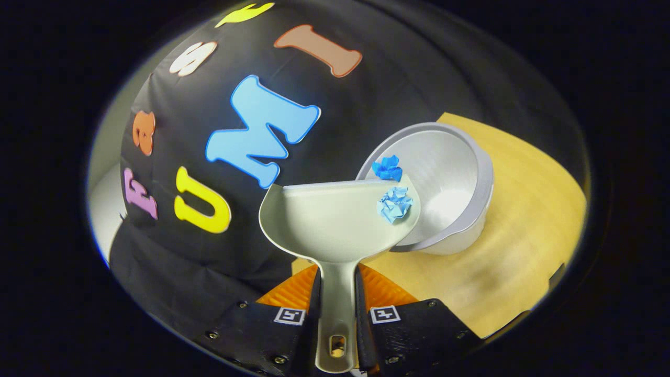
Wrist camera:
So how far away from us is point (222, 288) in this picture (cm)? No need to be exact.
It's roughly 70 centimetres from the lens.
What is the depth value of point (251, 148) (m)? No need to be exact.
It's 0.47 metres away.
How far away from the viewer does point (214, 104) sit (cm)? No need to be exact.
Approximately 35 centimetres.
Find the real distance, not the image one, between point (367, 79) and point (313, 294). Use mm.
It's about 647 millimetres.
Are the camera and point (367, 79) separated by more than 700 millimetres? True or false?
False.
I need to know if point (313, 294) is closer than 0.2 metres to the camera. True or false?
True.
